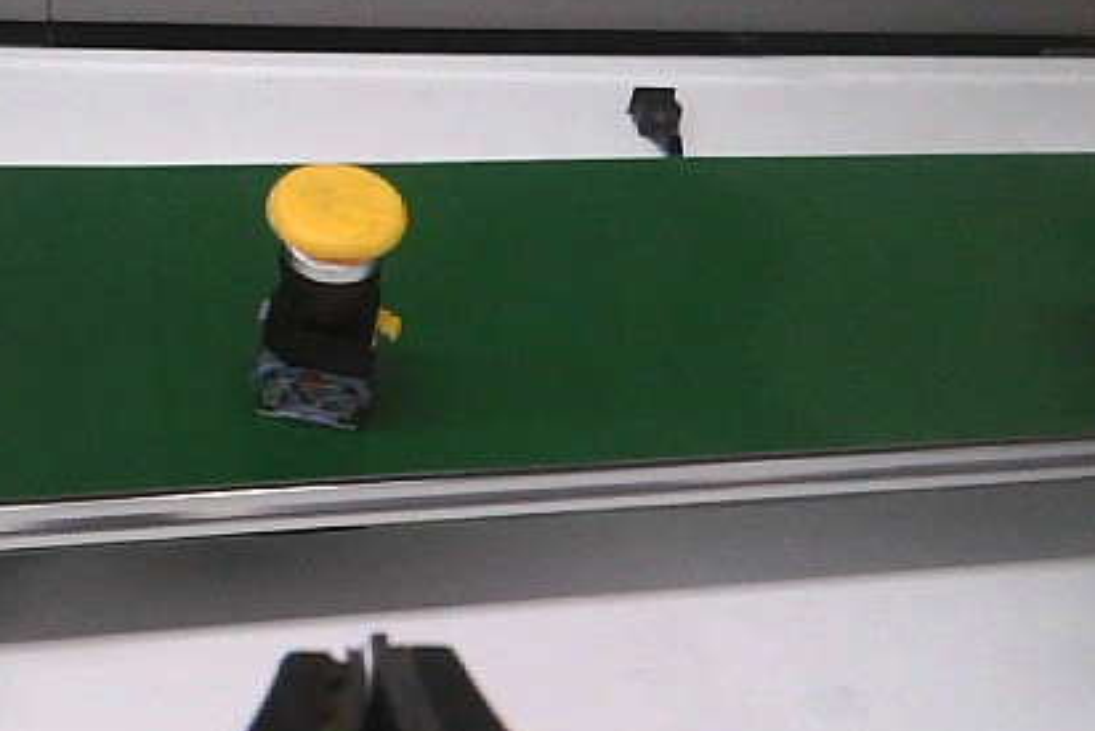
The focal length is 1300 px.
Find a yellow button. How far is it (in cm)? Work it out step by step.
Pixel: (333, 213)
Edge pixels: (267, 215), (405, 215)
Apparent span = 405 - 267 = 138 px
Real span ≈ 3.7 cm
Distance = focal length × real span / apparent span = 1300 × 3.7 / 138 = 34.9 cm
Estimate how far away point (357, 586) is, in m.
0.440
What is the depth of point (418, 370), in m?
0.412
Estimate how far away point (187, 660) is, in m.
0.414
